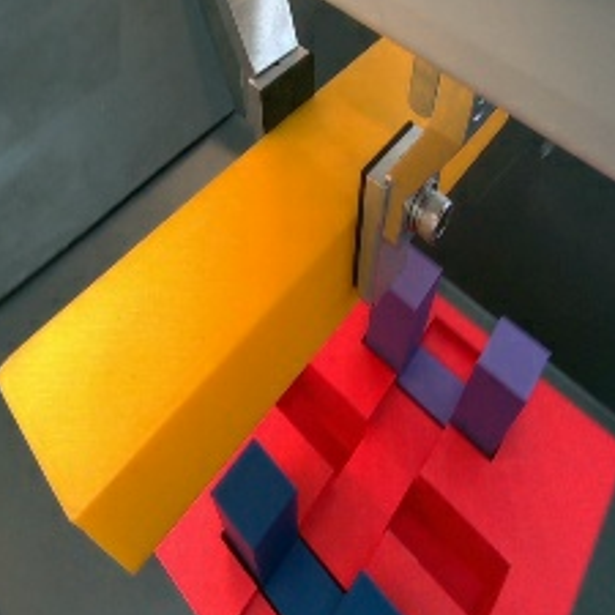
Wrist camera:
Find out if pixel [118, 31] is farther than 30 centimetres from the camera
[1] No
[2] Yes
2
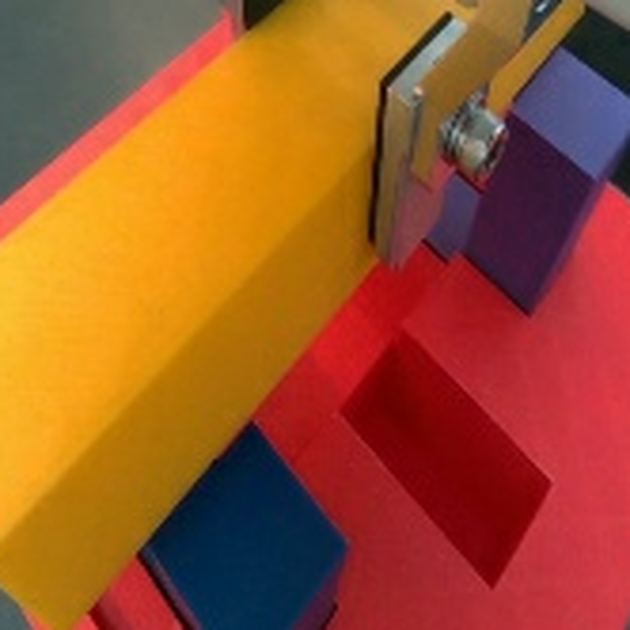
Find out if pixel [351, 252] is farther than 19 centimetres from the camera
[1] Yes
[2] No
2
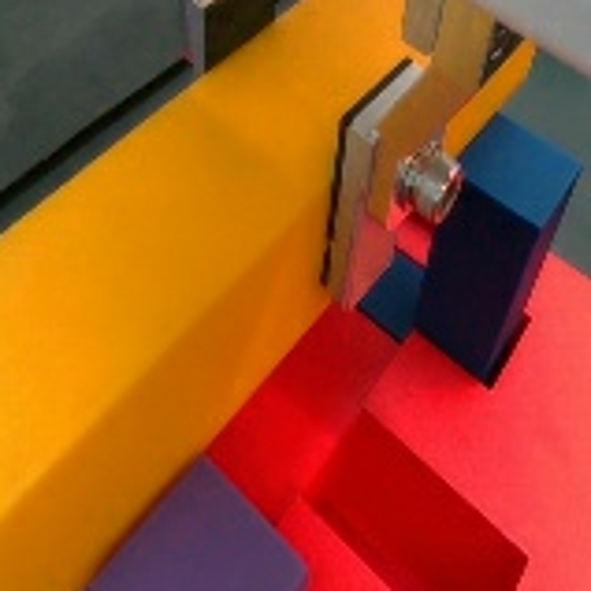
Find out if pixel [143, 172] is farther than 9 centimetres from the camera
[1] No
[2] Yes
2
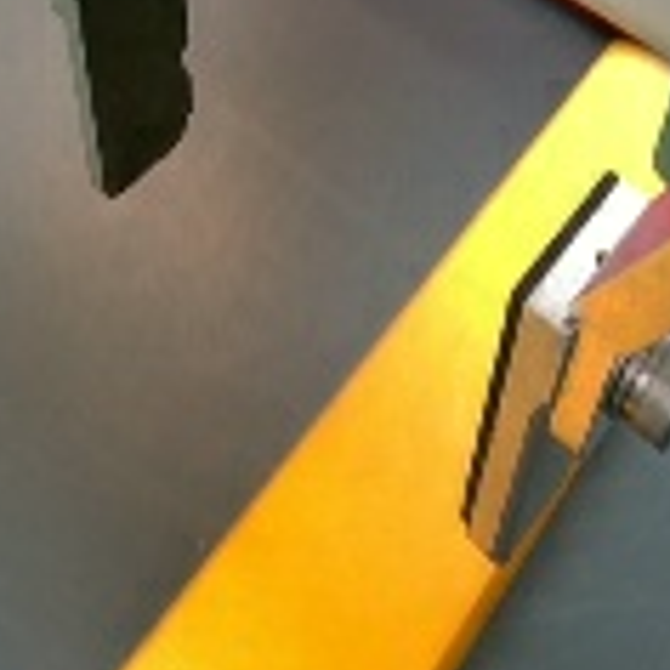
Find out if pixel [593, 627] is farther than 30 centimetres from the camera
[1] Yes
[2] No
2
